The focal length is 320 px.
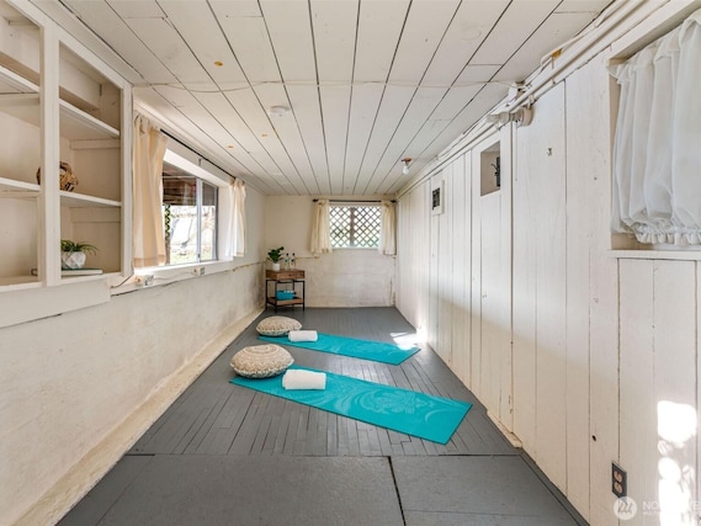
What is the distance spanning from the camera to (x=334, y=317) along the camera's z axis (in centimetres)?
507

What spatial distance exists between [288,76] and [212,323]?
9.18 feet

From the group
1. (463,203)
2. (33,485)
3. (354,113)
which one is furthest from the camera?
(463,203)

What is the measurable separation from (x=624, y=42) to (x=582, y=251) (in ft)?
2.46

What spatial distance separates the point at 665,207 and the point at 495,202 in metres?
1.08

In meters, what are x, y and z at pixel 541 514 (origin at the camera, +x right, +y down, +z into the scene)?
(0.80, 1.06, 1.39)

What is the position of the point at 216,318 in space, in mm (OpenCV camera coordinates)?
(-1581, 648, 3640)

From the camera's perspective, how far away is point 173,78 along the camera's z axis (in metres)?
1.61

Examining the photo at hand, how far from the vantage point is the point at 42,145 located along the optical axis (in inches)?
43.6

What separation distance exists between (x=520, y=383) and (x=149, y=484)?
196 cm

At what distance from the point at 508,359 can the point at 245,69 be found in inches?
84.6

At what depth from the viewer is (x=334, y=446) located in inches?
70.3

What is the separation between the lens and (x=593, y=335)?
1322mm

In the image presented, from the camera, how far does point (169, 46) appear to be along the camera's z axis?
1333 mm

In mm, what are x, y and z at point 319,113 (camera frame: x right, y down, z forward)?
(-212, -987, 2105)

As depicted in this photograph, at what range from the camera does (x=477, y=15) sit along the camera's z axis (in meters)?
1.22

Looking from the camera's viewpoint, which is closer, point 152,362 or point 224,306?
point 152,362

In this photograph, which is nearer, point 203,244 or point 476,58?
point 476,58

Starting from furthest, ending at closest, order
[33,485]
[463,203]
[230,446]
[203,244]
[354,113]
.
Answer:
[203,244]
[463,203]
[354,113]
[230,446]
[33,485]

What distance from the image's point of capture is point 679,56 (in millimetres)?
982

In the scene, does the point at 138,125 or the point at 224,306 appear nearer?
the point at 138,125

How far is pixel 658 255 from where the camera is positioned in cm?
106

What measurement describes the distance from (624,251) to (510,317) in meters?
0.85
